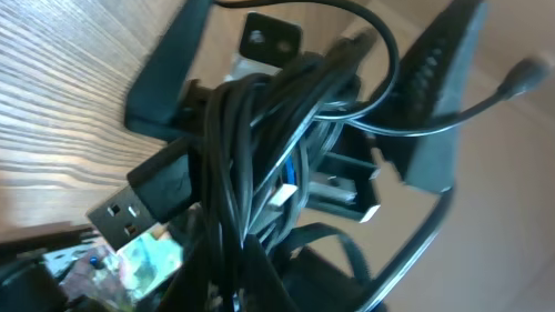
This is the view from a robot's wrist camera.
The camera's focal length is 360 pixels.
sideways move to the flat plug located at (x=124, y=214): Left: 4.0 centimeters
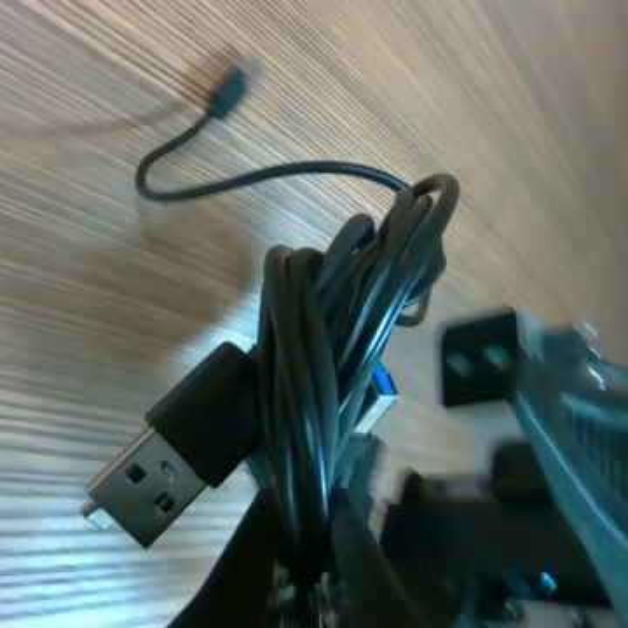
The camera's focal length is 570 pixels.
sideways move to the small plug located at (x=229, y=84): Left: 3.2 centimeters
